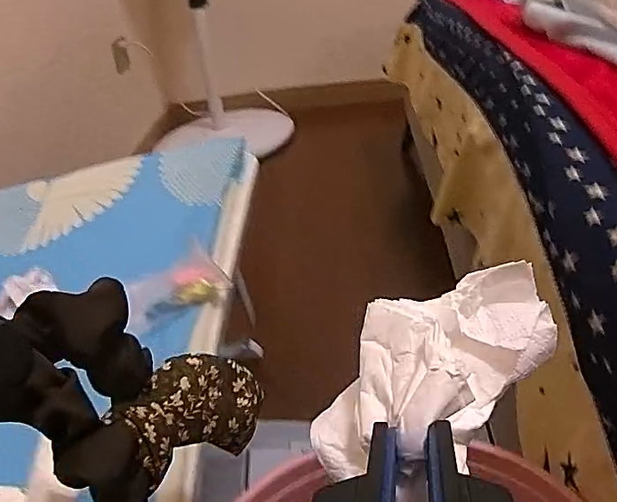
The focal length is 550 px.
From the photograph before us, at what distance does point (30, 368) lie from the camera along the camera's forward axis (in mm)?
149

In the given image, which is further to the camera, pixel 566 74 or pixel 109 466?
pixel 566 74

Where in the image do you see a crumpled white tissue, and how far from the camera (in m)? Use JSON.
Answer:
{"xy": [446, 348], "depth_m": 0.136}

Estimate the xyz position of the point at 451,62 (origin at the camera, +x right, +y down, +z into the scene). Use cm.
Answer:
(16.6, -23.3, 62.6)

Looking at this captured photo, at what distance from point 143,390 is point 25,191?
0.570 metres

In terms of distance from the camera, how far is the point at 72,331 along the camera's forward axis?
0.160 m

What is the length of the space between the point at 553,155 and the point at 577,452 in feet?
0.590

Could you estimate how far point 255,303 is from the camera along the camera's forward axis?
968mm

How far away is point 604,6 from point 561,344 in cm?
32.8

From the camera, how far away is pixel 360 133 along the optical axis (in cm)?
148.2

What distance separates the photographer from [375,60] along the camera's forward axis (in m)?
1.572

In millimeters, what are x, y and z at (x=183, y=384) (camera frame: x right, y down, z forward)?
(-49, 49, 202)

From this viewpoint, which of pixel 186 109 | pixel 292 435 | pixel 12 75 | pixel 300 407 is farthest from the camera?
pixel 186 109

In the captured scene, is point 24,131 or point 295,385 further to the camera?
point 24,131

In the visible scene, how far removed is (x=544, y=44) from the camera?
457 mm

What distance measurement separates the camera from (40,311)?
0.160 m

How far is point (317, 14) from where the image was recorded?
149.5 centimetres

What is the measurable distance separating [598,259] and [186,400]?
0.646 feet
